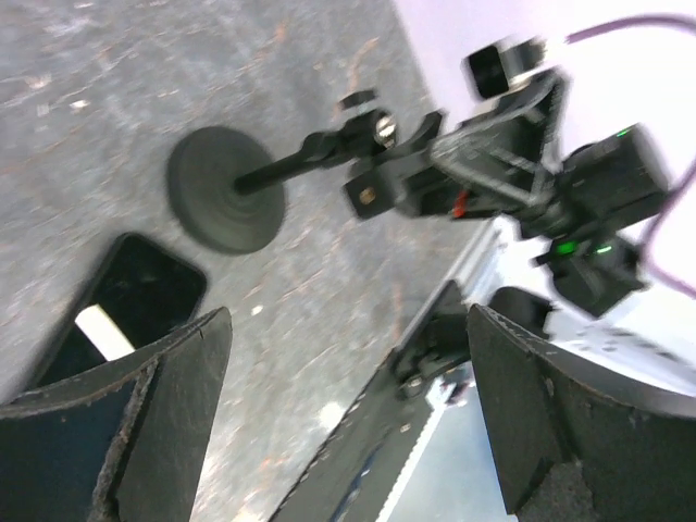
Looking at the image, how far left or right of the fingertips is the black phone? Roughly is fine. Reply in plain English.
Looks like 146 mm to the left.
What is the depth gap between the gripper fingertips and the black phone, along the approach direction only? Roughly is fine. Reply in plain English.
About 95 mm.
